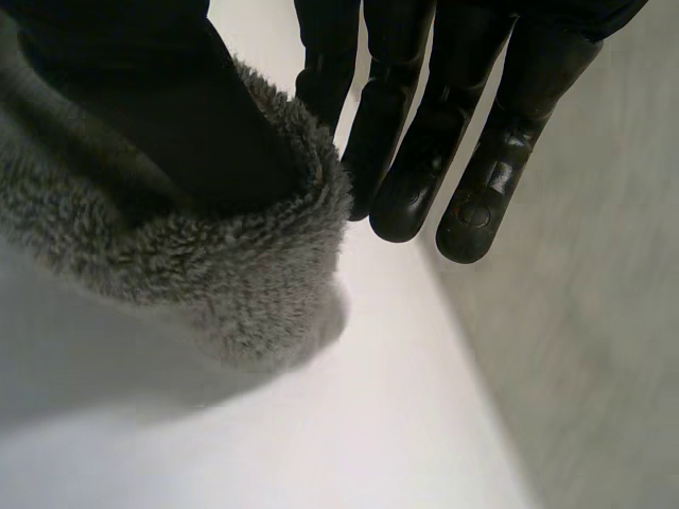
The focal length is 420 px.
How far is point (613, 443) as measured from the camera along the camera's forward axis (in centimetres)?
55.7

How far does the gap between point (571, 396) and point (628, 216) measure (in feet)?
0.84

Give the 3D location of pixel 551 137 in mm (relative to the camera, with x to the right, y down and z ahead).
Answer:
(307, -162, 592)

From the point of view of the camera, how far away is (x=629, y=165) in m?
0.55

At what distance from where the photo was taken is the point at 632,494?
0.55 metres

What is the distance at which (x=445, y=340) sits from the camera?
0.60 m

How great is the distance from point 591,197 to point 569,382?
0.850 feet

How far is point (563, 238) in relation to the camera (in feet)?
1.92

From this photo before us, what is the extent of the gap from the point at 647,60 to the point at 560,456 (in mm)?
549

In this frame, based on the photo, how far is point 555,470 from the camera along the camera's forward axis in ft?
1.94

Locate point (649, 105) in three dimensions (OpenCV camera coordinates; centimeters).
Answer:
(40.8, -18.9, 53.8)

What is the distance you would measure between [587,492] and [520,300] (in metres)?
0.28

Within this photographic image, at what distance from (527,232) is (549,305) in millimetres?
109

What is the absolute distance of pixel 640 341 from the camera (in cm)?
54.4

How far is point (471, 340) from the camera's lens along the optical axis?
0.65 meters

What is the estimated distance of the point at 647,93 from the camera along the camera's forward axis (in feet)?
1.77

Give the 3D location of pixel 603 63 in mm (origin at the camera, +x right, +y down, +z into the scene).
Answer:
(363, -256, 563)

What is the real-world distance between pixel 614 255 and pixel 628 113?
18.8 centimetres
